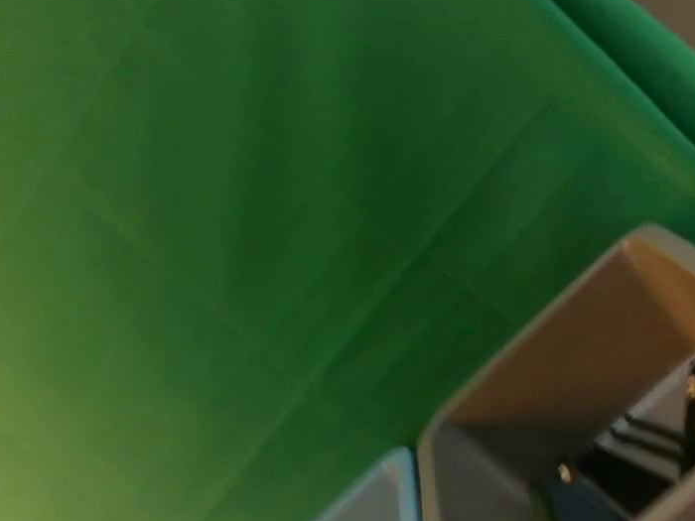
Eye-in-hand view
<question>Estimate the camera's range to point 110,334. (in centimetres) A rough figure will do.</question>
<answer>Its depth is about 68 cm.</answer>
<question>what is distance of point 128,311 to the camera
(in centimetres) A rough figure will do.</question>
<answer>I'd say 68 cm.</answer>
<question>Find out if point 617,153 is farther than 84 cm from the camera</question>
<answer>No.</answer>
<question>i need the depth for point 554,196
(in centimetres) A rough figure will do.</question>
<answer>63 cm, roughly.</answer>
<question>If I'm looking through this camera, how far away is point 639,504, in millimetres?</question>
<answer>It's about 554 mm away.</answer>
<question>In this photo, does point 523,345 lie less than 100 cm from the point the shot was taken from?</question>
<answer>Yes.</answer>
